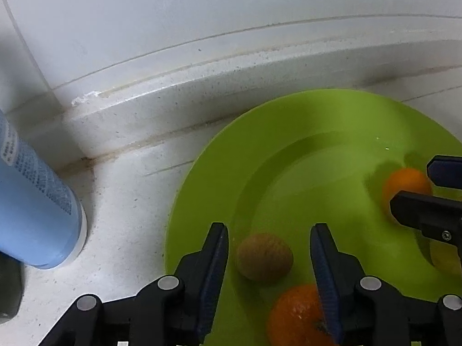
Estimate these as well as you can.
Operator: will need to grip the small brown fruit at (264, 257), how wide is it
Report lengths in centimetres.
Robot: Something like 3.0 cm.
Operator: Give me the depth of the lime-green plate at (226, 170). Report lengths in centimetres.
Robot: Estimated at 16.4 cm.
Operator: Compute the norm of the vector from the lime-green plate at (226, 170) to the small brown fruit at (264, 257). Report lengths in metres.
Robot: Roughly 0.058 m.
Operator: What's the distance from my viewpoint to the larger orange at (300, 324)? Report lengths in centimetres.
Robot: Approximately 9.9 cm.
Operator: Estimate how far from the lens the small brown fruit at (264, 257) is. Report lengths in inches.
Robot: Somewhere near 5.2 in.
